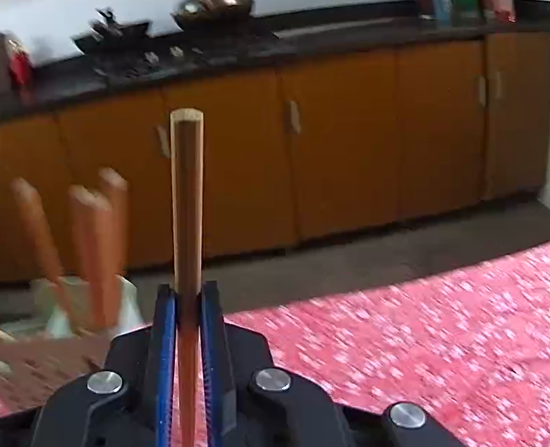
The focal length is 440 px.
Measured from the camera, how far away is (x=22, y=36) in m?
1.623

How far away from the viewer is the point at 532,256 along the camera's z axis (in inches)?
19.26

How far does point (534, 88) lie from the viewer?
1476 millimetres

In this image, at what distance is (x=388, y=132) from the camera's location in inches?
58.43

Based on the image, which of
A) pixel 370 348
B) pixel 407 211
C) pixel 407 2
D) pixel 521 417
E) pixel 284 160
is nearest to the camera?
pixel 521 417

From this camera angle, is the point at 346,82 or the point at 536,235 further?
the point at 536,235

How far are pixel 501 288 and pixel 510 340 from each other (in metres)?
0.084

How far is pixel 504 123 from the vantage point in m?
1.525

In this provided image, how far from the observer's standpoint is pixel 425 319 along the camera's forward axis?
43.0 centimetres

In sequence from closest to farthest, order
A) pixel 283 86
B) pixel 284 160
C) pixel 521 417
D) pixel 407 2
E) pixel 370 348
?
1. pixel 521 417
2. pixel 370 348
3. pixel 283 86
4. pixel 284 160
5. pixel 407 2

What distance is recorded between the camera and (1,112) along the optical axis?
1267 mm

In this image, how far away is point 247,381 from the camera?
85 mm

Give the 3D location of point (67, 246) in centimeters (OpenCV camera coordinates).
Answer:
(-78.2, 9.7, 152.2)

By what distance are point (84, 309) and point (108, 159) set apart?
120.5 centimetres

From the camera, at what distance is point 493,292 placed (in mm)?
447

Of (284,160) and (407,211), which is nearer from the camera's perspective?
(284,160)

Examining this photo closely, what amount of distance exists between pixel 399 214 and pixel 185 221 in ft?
5.353

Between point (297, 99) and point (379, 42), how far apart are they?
344 millimetres

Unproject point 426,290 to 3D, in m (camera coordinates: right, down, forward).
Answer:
(0.173, 0.076, 0.470)

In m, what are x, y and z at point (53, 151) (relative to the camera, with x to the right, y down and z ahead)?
(-0.754, -0.242, 1.344)

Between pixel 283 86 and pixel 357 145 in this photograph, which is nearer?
pixel 283 86

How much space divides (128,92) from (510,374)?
51.23 inches

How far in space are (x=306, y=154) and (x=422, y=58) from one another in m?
0.533
